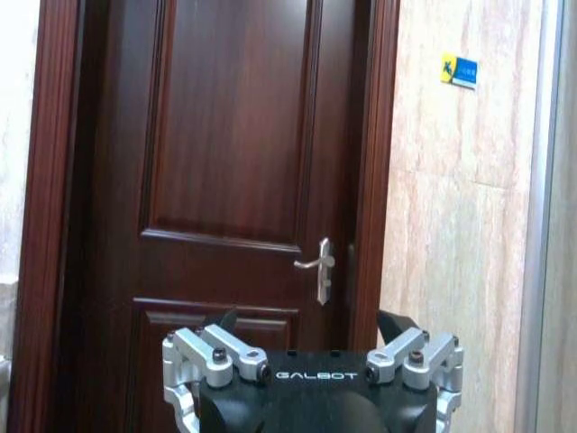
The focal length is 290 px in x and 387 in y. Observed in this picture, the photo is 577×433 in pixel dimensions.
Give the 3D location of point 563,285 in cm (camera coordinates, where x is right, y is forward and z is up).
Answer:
(74.3, 78.5, -13.1)

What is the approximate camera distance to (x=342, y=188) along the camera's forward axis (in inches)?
33.52

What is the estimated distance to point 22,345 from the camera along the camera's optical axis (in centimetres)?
63.0

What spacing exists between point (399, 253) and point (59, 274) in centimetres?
81.5

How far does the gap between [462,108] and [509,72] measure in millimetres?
182

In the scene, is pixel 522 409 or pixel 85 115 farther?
pixel 522 409

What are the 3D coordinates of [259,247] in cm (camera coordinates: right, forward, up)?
(-8.1, 81.9, -5.6)

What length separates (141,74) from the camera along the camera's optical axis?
2.532ft

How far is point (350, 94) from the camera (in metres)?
0.855

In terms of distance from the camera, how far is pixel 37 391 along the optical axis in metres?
0.637

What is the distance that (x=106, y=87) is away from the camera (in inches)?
29.58

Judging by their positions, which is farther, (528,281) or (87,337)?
(528,281)

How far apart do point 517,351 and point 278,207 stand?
76.3 centimetres

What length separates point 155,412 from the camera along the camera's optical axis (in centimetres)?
77.6

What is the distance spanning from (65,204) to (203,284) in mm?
338

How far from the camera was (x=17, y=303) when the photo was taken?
63.3 centimetres

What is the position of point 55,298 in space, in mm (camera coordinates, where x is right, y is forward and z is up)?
(-510, 649, -128)

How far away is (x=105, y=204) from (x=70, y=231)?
97 millimetres

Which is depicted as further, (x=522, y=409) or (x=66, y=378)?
(x=522, y=409)

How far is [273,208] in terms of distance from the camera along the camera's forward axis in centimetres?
82.6

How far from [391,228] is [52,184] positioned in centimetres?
80.7
